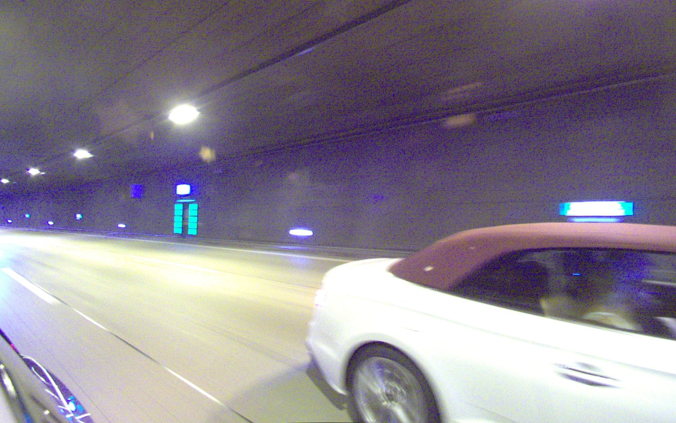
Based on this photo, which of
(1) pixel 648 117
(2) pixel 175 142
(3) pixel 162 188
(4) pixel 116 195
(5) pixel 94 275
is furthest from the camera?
(4) pixel 116 195

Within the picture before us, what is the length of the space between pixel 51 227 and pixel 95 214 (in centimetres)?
1382

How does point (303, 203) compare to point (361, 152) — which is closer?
point (361, 152)

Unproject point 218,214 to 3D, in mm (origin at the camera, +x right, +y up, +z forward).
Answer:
(-6147, -245, 18855)

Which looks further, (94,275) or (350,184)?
(350,184)

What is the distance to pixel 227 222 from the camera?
18325 millimetres

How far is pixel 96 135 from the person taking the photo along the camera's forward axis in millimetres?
14714

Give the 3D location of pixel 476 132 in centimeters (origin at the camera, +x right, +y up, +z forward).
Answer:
(415, 220, 1017)

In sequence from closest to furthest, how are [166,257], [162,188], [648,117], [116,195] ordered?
[648,117]
[166,257]
[162,188]
[116,195]

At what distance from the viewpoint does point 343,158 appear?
1337 cm

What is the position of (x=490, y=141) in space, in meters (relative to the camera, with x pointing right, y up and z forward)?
(4.43, 1.86, 9.84)

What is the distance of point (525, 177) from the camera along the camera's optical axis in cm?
923

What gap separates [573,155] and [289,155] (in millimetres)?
10321

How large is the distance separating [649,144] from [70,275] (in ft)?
47.1

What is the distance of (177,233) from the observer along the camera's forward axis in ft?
71.2

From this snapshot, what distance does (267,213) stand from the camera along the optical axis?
52.9ft

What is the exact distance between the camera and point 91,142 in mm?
15982

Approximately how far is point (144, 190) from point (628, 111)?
1049 inches

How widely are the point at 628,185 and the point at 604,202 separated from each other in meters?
0.56

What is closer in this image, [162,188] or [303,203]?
[303,203]

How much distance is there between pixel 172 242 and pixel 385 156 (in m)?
14.9

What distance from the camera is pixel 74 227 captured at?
34.9 metres

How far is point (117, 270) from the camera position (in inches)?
399
